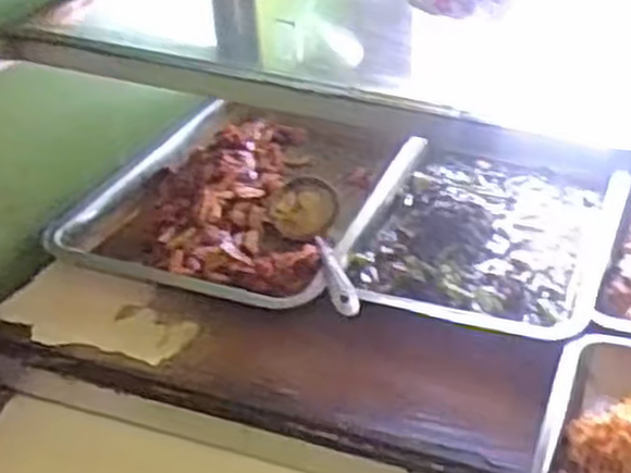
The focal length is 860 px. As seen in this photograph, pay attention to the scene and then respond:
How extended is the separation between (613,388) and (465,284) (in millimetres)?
172

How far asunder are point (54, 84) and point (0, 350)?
28.5 centimetres

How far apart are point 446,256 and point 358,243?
0.293 ft

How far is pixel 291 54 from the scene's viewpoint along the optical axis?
43.65 inches

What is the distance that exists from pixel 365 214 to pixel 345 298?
187mm

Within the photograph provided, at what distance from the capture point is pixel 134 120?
1.062 m

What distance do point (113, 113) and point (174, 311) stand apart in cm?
29.9

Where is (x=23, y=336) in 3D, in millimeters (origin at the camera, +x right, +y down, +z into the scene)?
(-256, 87, 869)

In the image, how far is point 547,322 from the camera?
77.7cm

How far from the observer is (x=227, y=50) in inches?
43.56

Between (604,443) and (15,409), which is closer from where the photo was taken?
(604,443)

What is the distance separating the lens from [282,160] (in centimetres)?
103.7

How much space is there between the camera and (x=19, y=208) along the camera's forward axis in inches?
38.76

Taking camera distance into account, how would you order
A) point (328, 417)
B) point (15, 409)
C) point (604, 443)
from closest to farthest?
point (604, 443) → point (328, 417) → point (15, 409)

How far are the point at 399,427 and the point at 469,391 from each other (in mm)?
69

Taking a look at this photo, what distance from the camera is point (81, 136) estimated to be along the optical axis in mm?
1018

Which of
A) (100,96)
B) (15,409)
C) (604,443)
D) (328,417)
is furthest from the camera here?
(100,96)

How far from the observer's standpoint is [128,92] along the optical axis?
3.445ft

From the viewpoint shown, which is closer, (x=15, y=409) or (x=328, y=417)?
(x=328, y=417)

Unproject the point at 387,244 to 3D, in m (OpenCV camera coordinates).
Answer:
(0.076, 0.007, 0.887)

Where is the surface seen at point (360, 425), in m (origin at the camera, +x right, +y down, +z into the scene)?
(0.041, 0.153, 0.732)

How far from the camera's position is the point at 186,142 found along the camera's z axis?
105.3 centimetres
